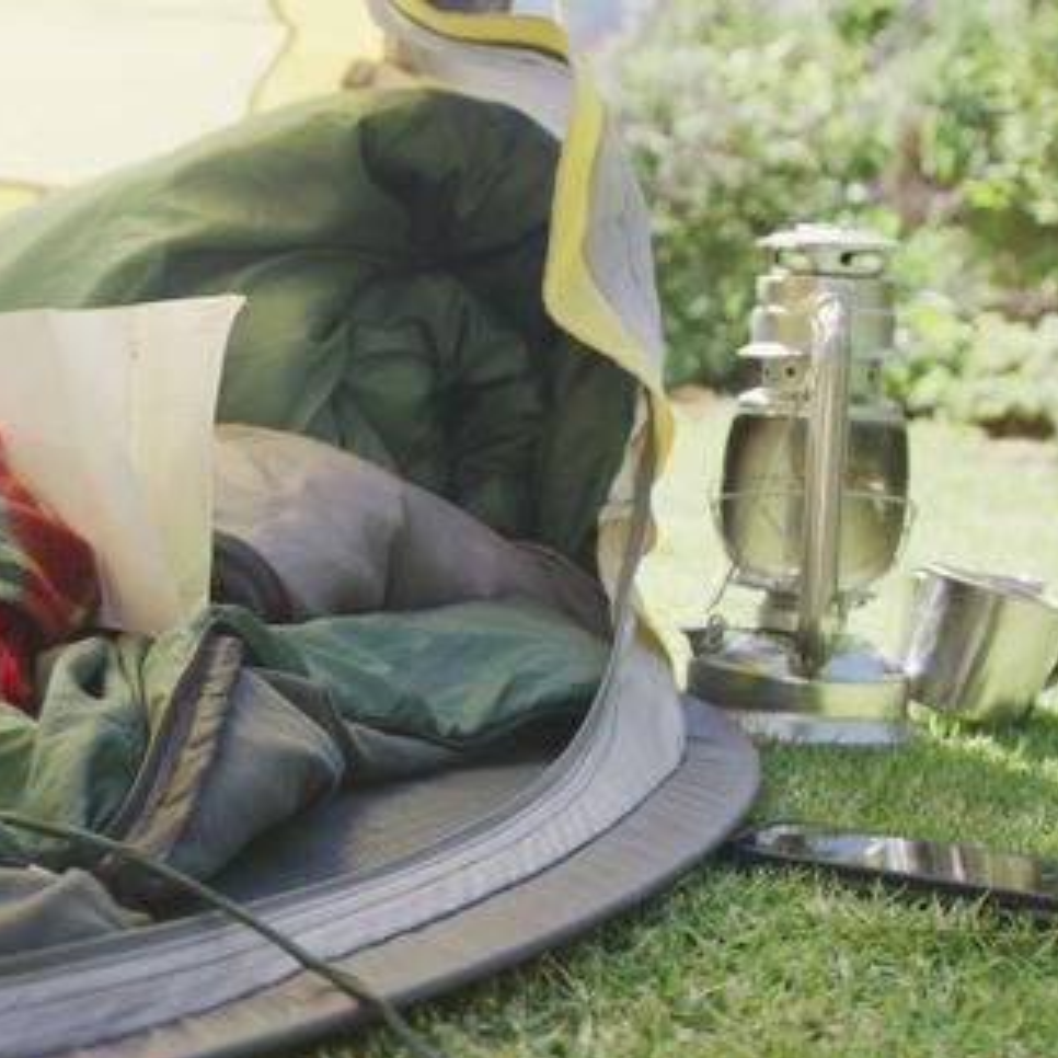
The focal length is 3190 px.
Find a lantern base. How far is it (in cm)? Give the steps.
Location: (796, 694)
Endpoints: (688, 665), (905, 711)
Size in the image = √((905 - 688)² + (711 - 665)²) = 222 px
Actual size ≈ 12.8 cm
Distance from the camera = focal length · actual size / size in the image = 3190 · 12.8 / 222 = 183.9 cm
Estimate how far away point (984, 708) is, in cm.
187.9
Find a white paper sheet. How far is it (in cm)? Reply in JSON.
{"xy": [50, 422], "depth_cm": 174.7}
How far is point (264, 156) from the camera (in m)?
2.02
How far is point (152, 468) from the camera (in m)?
1.72
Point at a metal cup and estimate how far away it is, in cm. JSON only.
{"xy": [984, 642], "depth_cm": 187.9}
